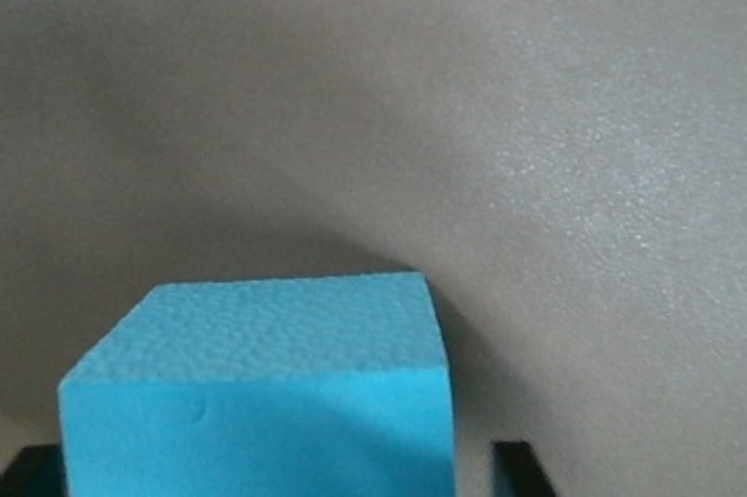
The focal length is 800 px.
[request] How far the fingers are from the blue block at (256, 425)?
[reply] Approximately 54 mm
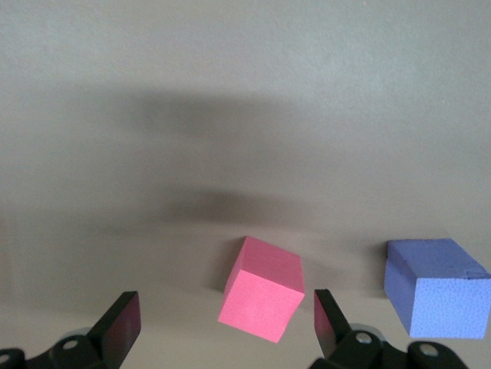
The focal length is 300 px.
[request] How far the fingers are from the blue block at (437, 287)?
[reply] Approximately 173 mm
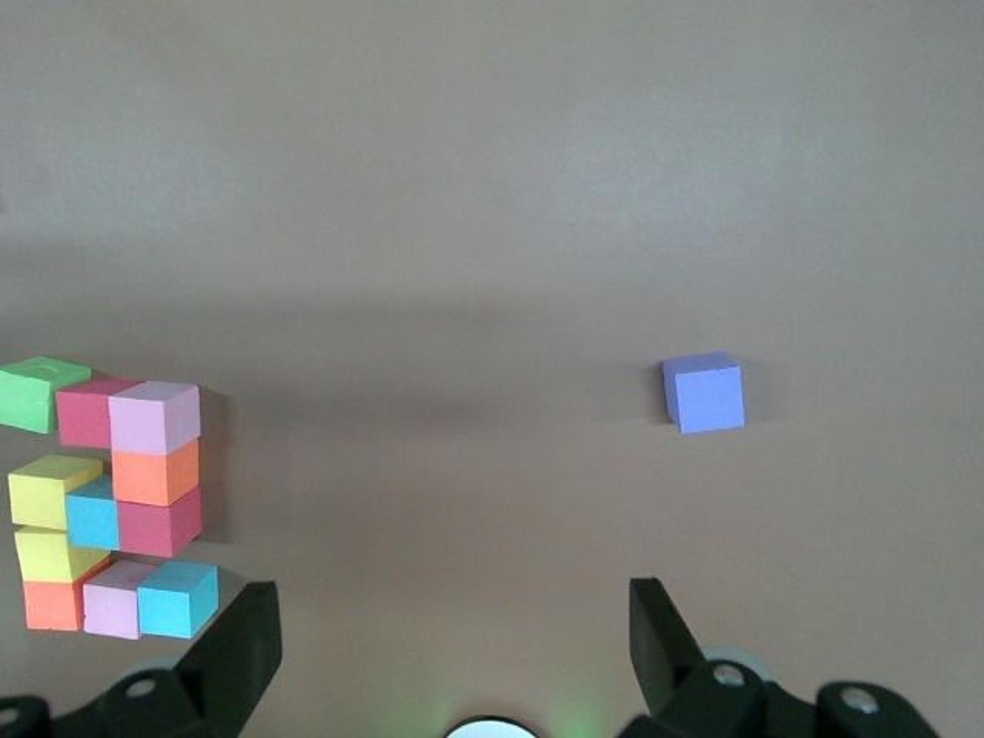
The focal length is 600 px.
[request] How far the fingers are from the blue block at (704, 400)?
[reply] Approximately 438 mm
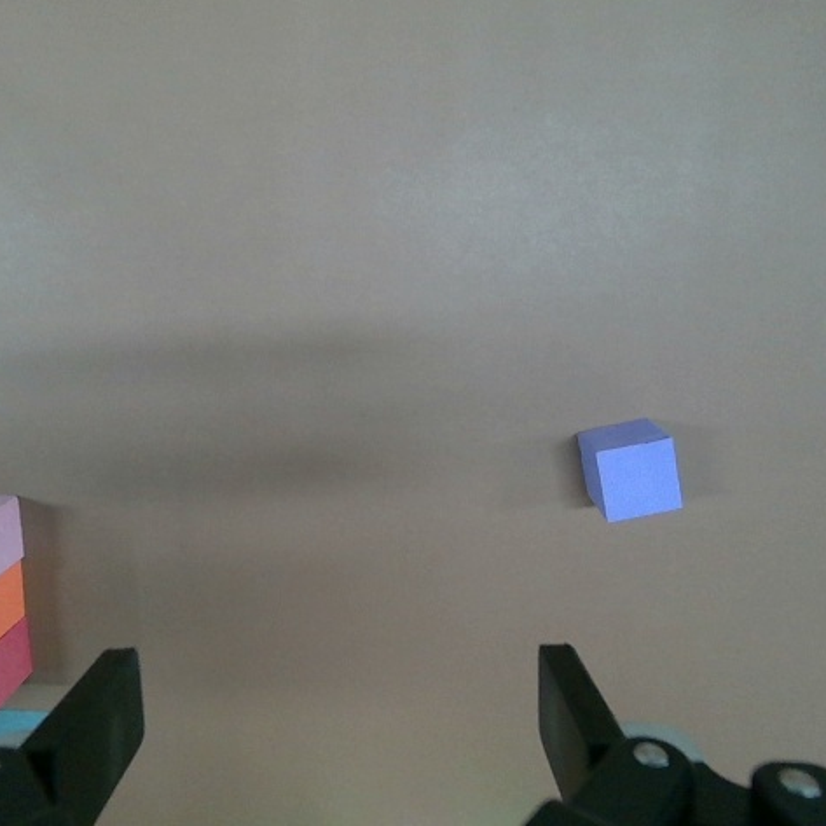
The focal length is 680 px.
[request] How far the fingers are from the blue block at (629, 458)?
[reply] Approximately 403 mm
